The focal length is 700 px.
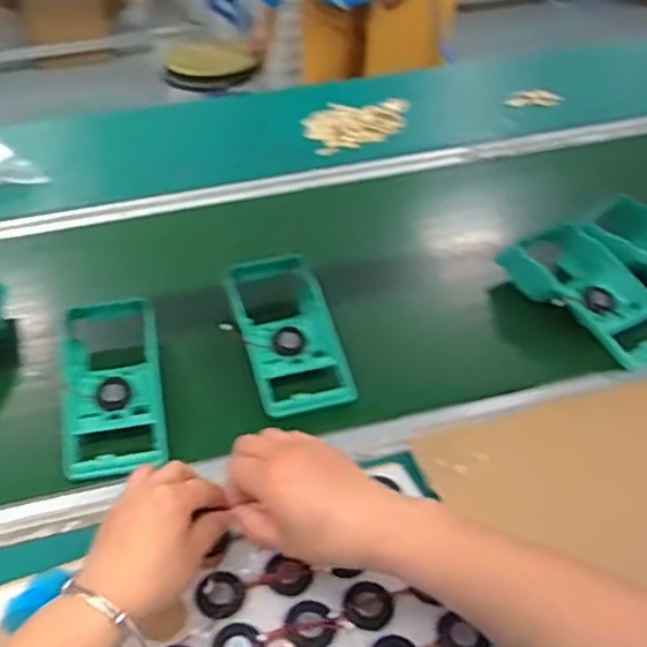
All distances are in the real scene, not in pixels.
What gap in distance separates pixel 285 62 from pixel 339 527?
235.2 centimetres

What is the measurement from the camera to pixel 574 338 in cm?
71.6

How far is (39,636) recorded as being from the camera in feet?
1.158

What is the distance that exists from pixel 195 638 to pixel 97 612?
0.315ft

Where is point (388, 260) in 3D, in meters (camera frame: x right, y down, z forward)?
(0.116, -0.116, 1.303)

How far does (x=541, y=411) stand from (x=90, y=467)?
0.405 meters

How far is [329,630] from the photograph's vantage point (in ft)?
1.488

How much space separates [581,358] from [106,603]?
522mm

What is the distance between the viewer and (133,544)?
1.300ft

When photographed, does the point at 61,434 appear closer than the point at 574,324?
Yes

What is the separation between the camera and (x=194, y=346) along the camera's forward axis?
26.15 inches

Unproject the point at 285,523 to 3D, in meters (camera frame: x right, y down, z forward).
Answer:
(-0.024, 0.122, 0.427)

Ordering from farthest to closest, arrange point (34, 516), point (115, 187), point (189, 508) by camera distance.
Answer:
point (115, 187) → point (34, 516) → point (189, 508)

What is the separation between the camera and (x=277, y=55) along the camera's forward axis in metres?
2.495

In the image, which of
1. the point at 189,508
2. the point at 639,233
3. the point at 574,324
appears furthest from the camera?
the point at 639,233

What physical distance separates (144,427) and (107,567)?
215mm

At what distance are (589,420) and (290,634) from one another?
0.337 meters

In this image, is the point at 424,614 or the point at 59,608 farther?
the point at 424,614

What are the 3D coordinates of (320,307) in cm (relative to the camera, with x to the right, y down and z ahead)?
(-0.4, -1.5, 68.7)

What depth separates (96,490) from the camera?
551mm

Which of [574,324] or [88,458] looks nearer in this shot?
[88,458]

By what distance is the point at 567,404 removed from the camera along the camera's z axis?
2.125 feet

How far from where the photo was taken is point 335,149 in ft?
3.348
